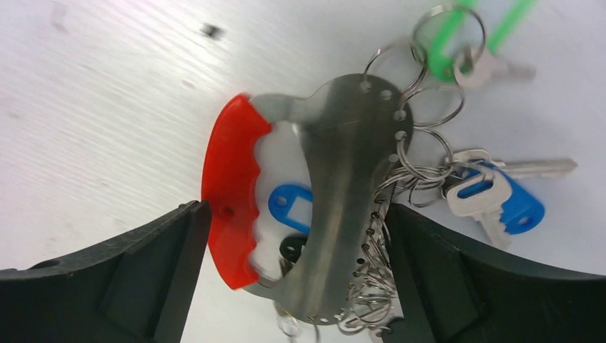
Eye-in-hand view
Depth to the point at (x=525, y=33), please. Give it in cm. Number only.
10.6
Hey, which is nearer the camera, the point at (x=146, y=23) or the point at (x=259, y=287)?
point at (x=146, y=23)
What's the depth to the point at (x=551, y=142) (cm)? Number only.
12.5
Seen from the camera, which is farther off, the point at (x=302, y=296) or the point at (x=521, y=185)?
point at (x=302, y=296)
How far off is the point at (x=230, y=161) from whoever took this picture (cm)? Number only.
14.2
